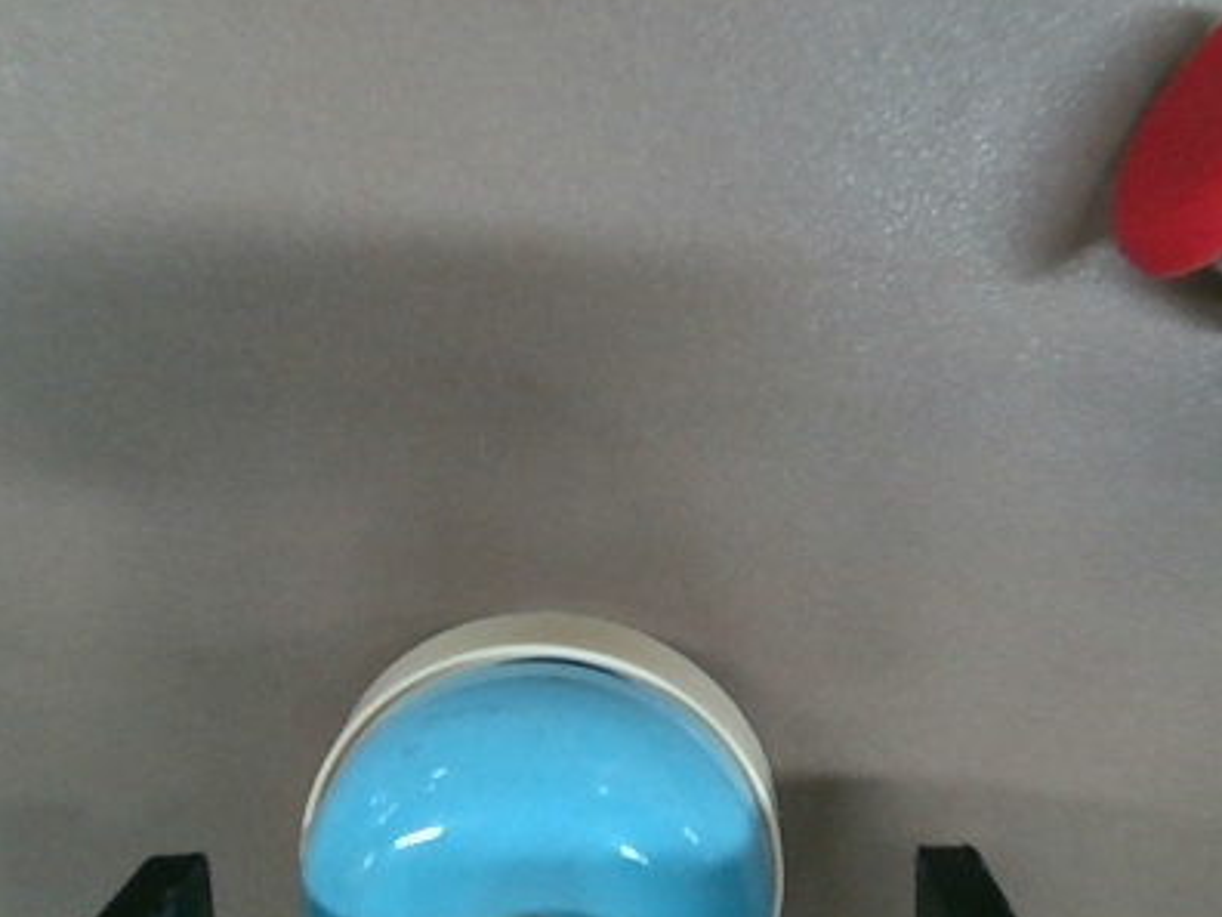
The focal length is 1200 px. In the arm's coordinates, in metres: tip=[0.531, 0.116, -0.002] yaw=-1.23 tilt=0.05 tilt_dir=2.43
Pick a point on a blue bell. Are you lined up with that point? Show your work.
Blue bell: pixel (538, 915)
Where the gripper would land: (563, 871)
Offset right in the image ≈ 0.001 m
Offset up in the image ≈ 0.011 m, ignoring height (the point only appears below the landing spot because of the viewpoint)
Image right, in the arm's axes = (cos(yaw), sin(yaw)) = (cos(-1.23), sin(-1.23)) = (0.334, -0.942)
Image up, in the arm's axes = (-sin(yaw), cos(yaw)) = (0.942, 0.334)
Move = offset right * image right + offset up * image up = 0.001 * (0.334, -0.942) + 0.011 * (0.942, 0.334) = (0.011, 0.003) m
Goal = tip + move = (0.531, 0.116) + (0.011, 0.003) = (0.542, 0.119) m
Length of the move = sqrt(0.011^2 + 0.003^2) = 0.011 m
Lined up (within 0.02 m)? 0.011 < 0.02, so yes
